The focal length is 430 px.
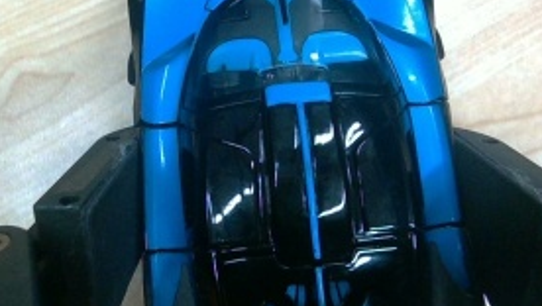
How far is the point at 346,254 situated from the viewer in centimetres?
6.9

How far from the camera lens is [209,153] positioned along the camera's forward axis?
0.075 metres

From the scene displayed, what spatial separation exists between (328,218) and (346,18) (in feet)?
0.129

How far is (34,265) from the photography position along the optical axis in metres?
0.058

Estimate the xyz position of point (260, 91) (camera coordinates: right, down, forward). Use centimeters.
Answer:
(-0.2, -1.1, 7.6)

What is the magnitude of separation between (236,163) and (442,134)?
0.126 ft

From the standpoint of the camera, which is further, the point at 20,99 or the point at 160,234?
the point at 20,99

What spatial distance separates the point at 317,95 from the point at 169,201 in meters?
0.032

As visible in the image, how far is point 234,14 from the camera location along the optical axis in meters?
0.082

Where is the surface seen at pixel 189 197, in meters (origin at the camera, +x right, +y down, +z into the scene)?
(-0.015, 0.008, 0.076)

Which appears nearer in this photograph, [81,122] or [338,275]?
[338,275]

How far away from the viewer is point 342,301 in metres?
0.068

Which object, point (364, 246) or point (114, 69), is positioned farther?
point (114, 69)

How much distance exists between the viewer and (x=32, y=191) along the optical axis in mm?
105

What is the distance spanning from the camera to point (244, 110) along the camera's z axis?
75mm

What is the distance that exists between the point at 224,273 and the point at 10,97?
8.1 centimetres

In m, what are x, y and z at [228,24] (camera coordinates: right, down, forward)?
(-0.008, -0.025, 0.082)

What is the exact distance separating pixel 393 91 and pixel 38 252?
0.214 ft

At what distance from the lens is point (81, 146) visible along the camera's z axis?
10.8 cm

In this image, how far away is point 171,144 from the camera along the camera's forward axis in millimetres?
78
